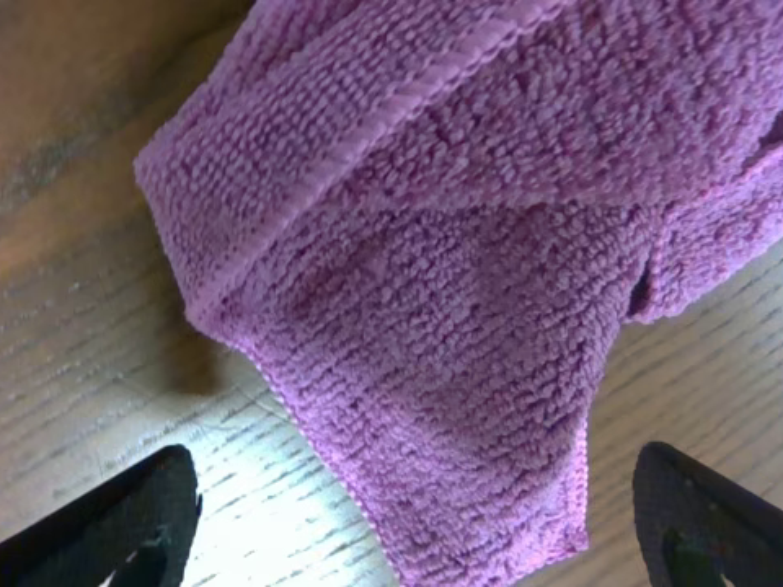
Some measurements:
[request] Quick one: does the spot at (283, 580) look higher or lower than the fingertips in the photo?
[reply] Lower.
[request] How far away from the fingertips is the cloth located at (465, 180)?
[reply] Approx. 5.5 centimetres.
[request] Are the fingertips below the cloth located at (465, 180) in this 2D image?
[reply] Yes.
